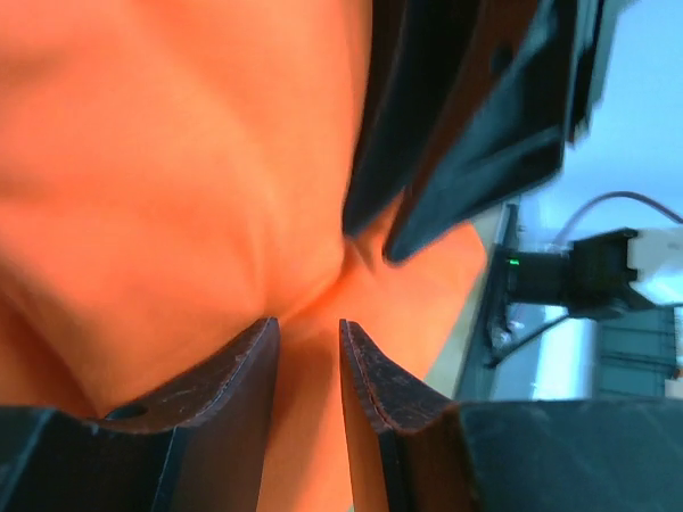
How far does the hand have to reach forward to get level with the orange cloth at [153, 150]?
0.020 metres
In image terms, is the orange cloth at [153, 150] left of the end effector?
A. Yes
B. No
A. Yes
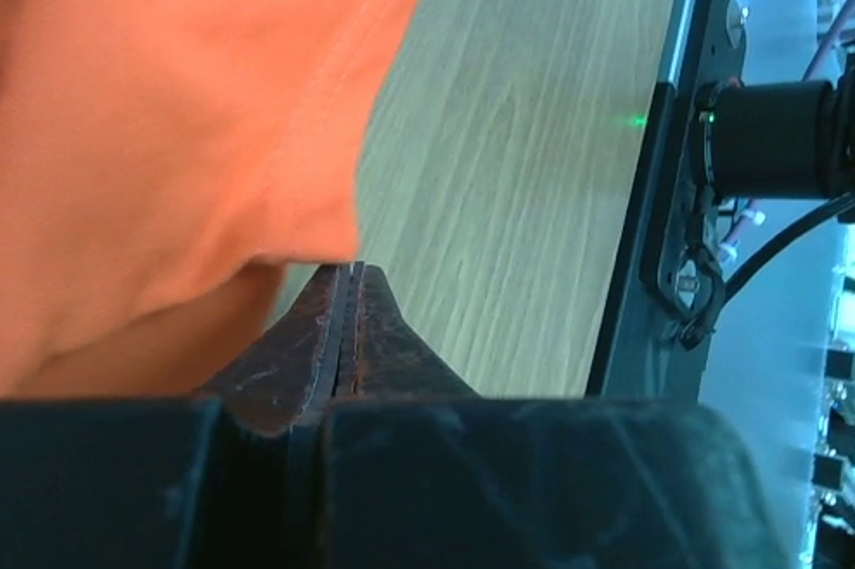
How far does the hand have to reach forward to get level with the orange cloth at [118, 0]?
0.010 metres
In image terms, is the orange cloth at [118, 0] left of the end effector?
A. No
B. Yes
B. Yes
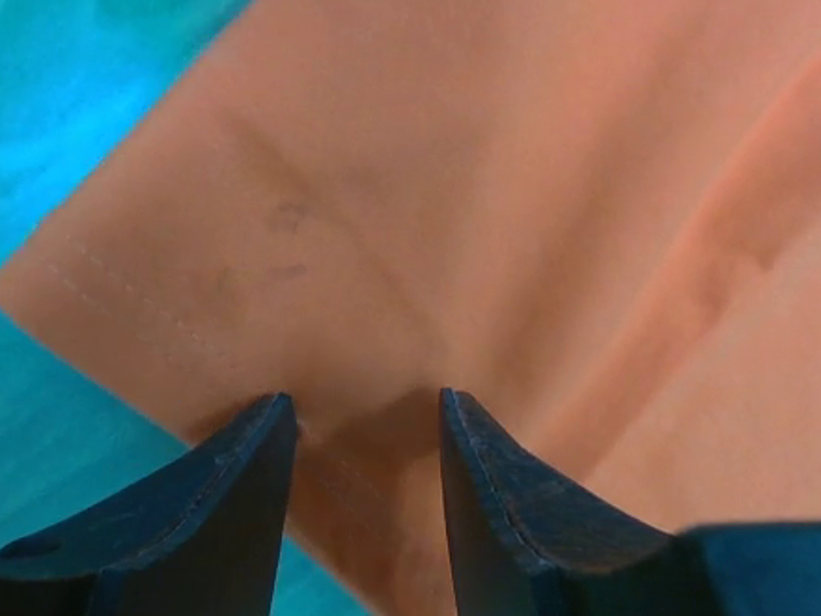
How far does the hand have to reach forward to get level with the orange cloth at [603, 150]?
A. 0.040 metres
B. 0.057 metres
A. 0.040 metres
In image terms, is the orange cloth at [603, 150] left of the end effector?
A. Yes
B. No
B. No
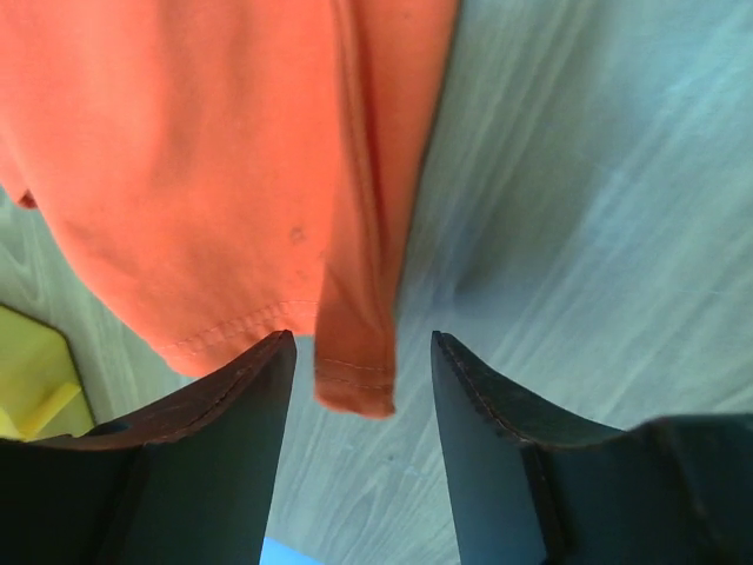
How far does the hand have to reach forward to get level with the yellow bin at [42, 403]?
0.031 metres
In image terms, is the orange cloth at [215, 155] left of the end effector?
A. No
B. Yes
B. Yes
